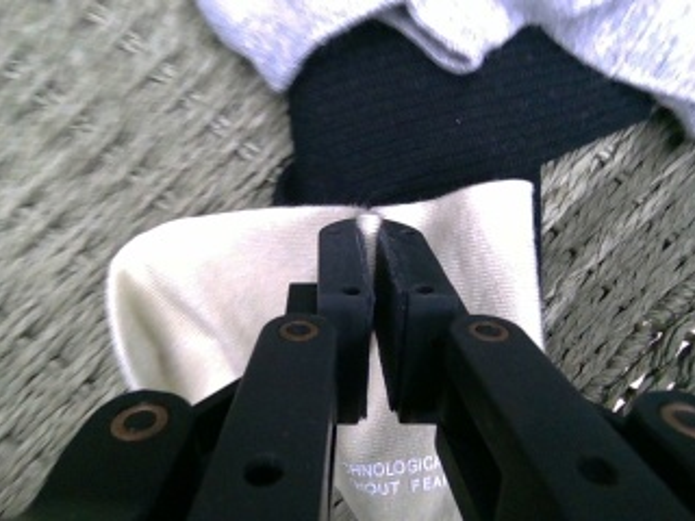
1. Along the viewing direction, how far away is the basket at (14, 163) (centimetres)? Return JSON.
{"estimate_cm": 12.1}
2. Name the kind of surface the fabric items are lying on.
A woven, greyish-green surface
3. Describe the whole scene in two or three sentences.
A black two-fingered gripper reaches in from the bottom of the view, its tips at a cream piece of fabric with white lettering on it. A black ribbed fabric and a light heathered grey fabric lie beyond it. Everything rests on a woven, greyish-green surface.
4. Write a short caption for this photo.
Gripper over cream fabric
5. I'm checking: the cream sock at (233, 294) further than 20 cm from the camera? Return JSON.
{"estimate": false}
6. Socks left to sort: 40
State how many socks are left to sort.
There are 40 socks left to sort.
